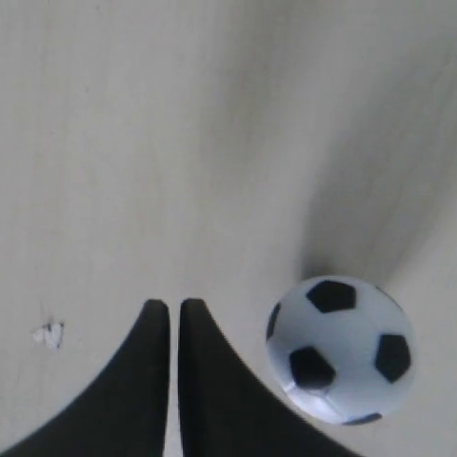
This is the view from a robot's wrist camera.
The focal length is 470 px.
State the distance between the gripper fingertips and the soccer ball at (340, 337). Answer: The fingertips are 0.040 m from the soccer ball at (340, 337).
